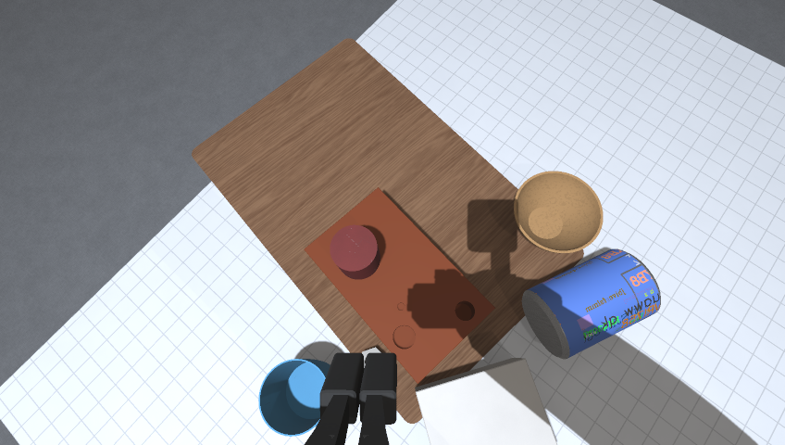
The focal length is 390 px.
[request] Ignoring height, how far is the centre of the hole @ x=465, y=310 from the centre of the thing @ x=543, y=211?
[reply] 14.9 cm
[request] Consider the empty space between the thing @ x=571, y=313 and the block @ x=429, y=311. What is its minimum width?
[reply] 3.3 cm
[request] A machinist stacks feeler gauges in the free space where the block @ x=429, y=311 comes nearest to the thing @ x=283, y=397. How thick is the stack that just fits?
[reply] 5.6 cm
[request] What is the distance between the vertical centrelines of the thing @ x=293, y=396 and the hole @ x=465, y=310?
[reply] 17.8 cm
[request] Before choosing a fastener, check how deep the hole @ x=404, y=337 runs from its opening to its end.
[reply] 0.6 cm
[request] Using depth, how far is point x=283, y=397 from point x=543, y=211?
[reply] 35.7 cm
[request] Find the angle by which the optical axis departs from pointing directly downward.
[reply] 18°
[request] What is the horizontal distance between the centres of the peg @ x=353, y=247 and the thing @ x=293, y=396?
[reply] 14.2 cm
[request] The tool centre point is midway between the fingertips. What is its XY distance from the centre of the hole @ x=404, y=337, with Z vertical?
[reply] 2.0 cm
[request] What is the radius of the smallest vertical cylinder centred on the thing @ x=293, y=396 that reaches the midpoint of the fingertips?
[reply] 9.6 cm
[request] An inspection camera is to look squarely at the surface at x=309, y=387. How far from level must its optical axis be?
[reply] 90°
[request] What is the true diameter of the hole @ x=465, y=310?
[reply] 2.0 cm
